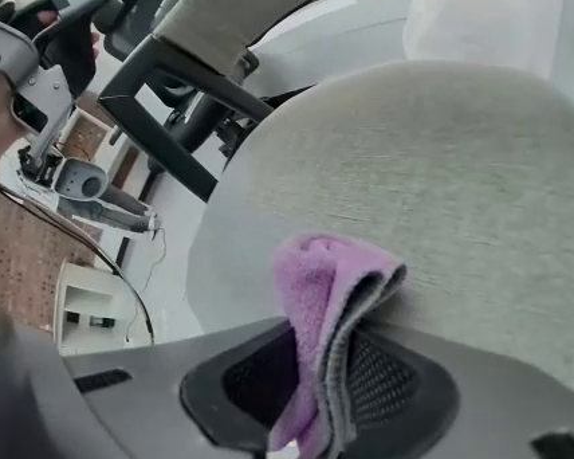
Need depth of pixel column 191, row 197 from the camera. Tell me briefly.
Depth: 1.41 m.
Camera distance of pixel column 180, row 199? Tell me briefly.
1.52 m or so.
I want to know how far pixel column 191, row 197 is from pixel column 136, row 285. Tell me briefly.
I get 1.02 m.
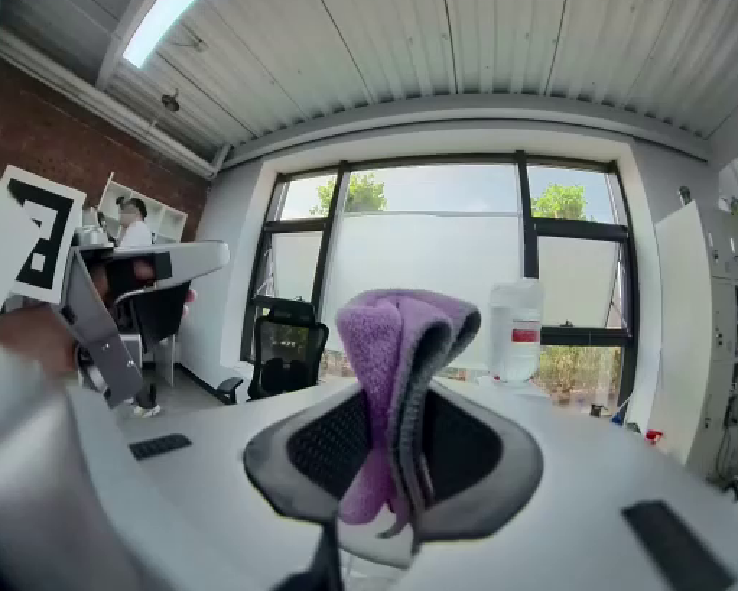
Need depth of pixel column 468, row 187 from the camera. Tell me briefly.
Depth: 1.58 m.
Camera distance of pixel column 556, row 276? Tell me briefly.
1.26 m or so.
I want to know how far pixel column 468, row 187 is from pixel column 376, row 116. Tell me briefly.
I get 1.00 m.
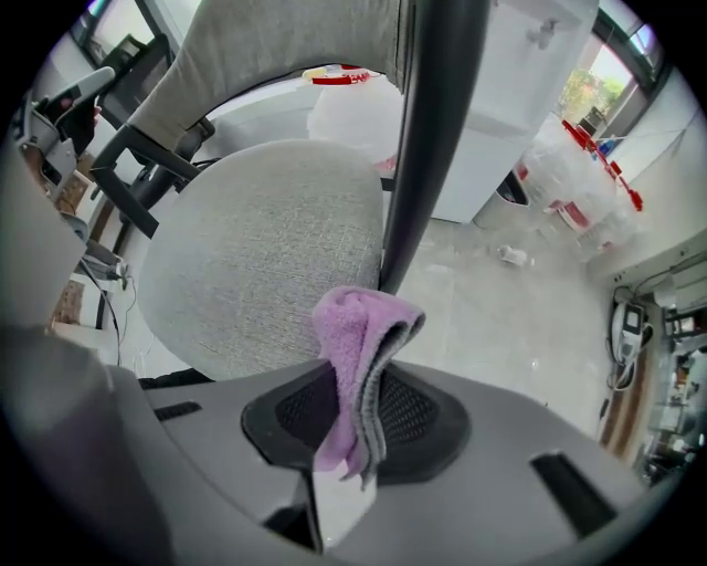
Need depth of pixel column 486, row 362 from the camera. Tell me briefly.
Depth: 0.48 m.
Camera distance of pixel column 399, row 415? Tell me briefly.
0.07 m or so.
I want to know how far pixel column 486, row 316 is from pixel column 486, row 362. Tell me briefly.
I get 0.17 m.
